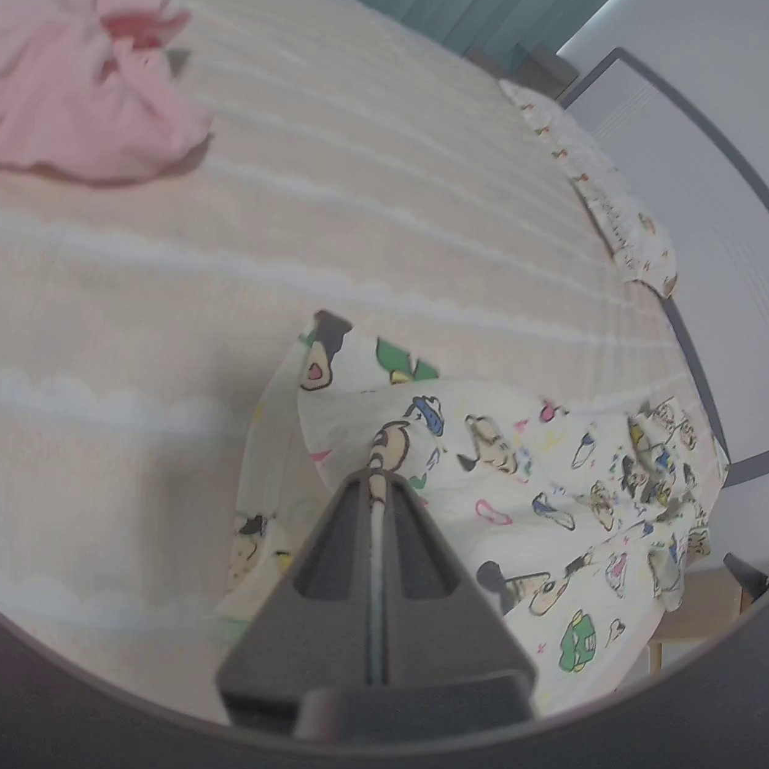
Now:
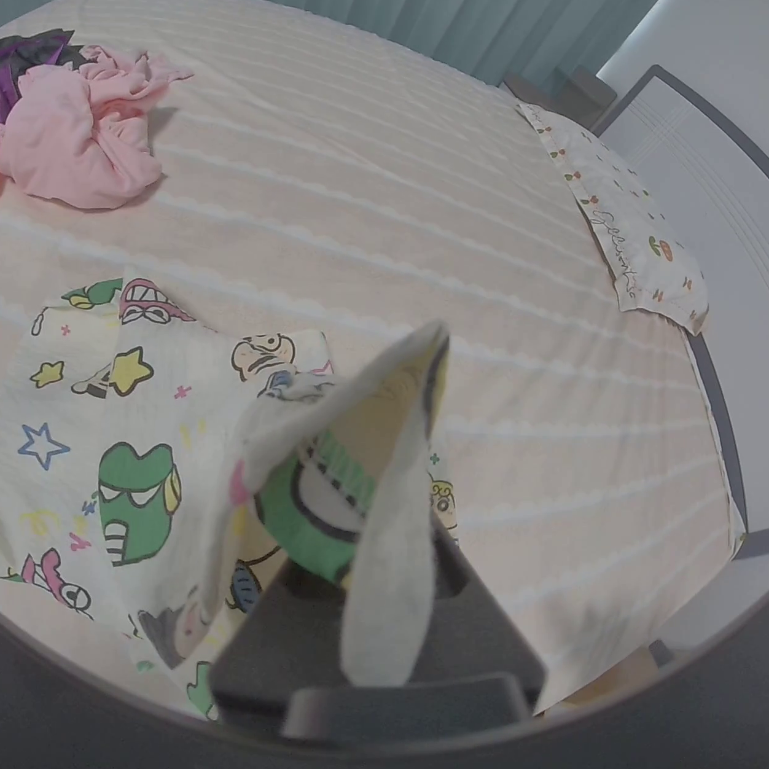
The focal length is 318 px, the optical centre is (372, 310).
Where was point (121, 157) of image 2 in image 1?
[159, 97]
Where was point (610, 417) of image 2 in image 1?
[642, 379]
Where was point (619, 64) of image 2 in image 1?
[581, 43]
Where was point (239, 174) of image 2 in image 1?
[307, 139]
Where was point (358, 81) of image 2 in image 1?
[366, 45]
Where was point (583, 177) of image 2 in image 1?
[570, 155]
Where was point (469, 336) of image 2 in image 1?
[560, 321]
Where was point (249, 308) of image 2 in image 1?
[396, 318]
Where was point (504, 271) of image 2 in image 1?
[554, 252]
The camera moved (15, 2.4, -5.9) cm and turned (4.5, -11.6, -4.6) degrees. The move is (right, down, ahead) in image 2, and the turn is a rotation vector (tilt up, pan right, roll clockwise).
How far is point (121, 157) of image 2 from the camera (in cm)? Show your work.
In image 1: (159, 97)
Lens distortion: too large to triangulate
Depth ≈ 22.6 cm
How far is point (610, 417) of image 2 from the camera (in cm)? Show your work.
In image 1: (642, 379)
Lens distortion: too large to triangulate
Depth ≈ 33.9 cm
